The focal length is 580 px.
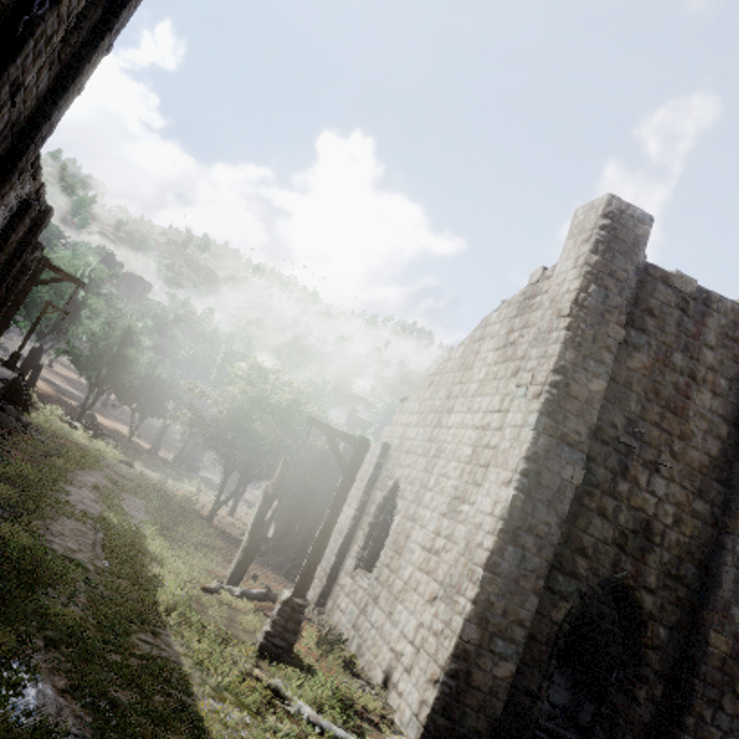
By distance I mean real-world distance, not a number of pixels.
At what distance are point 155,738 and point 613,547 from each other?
995 centimetres

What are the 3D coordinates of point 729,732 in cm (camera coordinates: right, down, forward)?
(704, 706, 1333)

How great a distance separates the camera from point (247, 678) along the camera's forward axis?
10366 millimetres

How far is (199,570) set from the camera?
55.7 feet

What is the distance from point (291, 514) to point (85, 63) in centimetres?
2342

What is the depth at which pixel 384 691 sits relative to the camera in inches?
564

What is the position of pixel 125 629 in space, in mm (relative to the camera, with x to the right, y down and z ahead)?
(-4070, 4226, 9856)

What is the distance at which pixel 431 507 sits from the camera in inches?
648

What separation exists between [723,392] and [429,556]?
8.00m

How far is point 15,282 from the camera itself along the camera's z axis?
79.6 feet

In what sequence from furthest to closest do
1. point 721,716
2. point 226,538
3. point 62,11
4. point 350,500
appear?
point 226,538 → point 350,500 → point 721,716 → point 62,11

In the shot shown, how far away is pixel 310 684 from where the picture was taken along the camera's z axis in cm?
1140

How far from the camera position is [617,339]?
44.4 ft

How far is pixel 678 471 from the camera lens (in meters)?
14.1

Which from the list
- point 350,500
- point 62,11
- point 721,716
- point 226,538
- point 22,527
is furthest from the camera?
point 226,538

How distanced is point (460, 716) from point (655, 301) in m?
9.85

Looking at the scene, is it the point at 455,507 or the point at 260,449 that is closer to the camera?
the point at 455,507

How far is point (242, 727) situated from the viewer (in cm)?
848

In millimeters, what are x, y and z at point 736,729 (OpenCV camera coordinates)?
(7209, 7011, 13380)

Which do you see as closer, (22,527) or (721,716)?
(22,527)

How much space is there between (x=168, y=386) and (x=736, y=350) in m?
41.9

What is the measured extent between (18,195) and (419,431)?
561 inches

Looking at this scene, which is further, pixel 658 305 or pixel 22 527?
pixel 658 305
